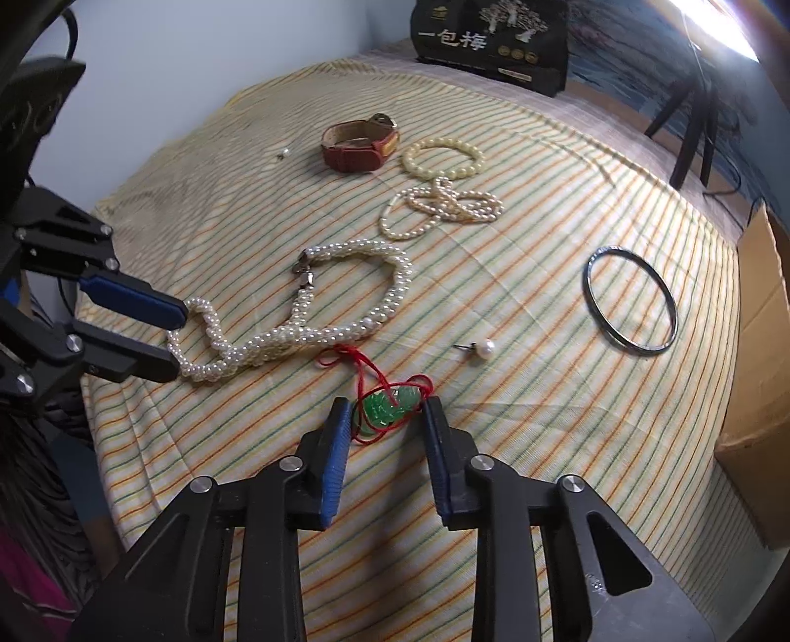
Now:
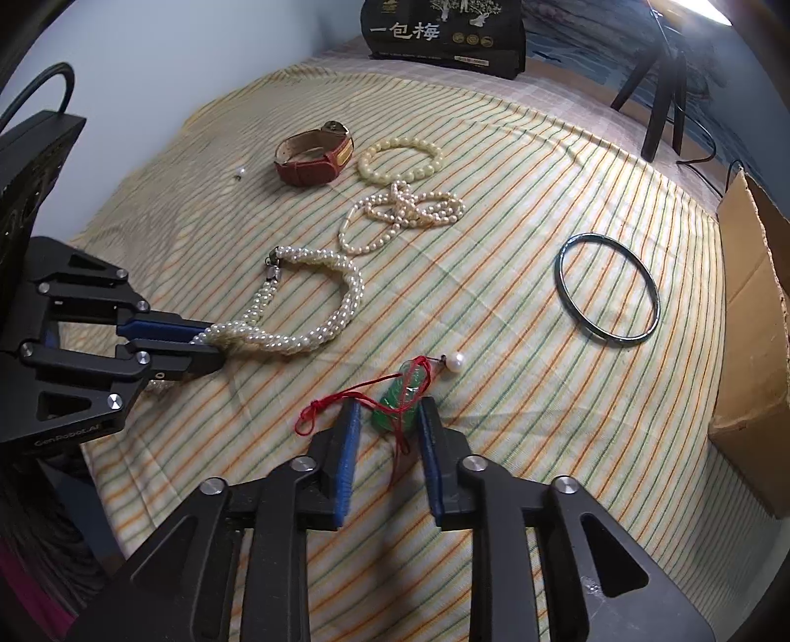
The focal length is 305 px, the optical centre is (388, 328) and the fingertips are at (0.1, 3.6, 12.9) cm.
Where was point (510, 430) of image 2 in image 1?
[532, 421]
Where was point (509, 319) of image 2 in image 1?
[538, 316]
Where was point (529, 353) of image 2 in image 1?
[554, 350]
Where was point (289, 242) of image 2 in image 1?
[329, 221]
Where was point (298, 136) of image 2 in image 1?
[346, 124]
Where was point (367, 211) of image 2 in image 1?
[409, 201]
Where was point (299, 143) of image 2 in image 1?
[346, 131]
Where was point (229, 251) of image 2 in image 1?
[267, 222]
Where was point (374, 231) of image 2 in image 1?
[415, 220]
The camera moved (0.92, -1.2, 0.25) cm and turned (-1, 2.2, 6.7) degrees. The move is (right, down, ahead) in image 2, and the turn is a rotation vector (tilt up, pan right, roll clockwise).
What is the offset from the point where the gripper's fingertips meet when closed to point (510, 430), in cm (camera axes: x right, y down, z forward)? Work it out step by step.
In image 1: (532, 421)
Lens distortion: significant, but it mostly cancels in the depth
Corrected for the turn = (532, 421) rotated by (1, -2.2, -6.7) degrees = (527, 397)
Shift in y = 397 − 430 = -33 px
Pixels from centre = 397 − 328 = 69 px
Depth = (focal length × move down − pixels from centre × move ahead) / shift = (305 × (-1.2) − 69 × 0.25) / (-33) = (-366 − 17.25) / (-33) = -383.25 / (-33) = 11.6 cm
Right of the camera ≈ 5.2 cm
Down from the camera ≈ 4.3 cm
From the fingertips = (right, down, depth) − fingertips = (5.2, 4.3, 11.6) − (0.1, 3.6, 12.9) = (5.1, 0.7, -1.3) cm
Between the fingers? no
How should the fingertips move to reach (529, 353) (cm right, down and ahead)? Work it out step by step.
In image 1: (554, 350)
Lens distortion: too large to triangulate
Depth ≈ 12.3 cm
Right of the camera ≈ 6.2 cm
Down from the camera ≈ 1.1 cm
From the fingertips = (right, down, depth) − fingertips = (6.2, 1.1, 12.3) − (0.1, 3.6, 12.9) = (6.1, -2.5, -0.6) cm
Between the fingers? no
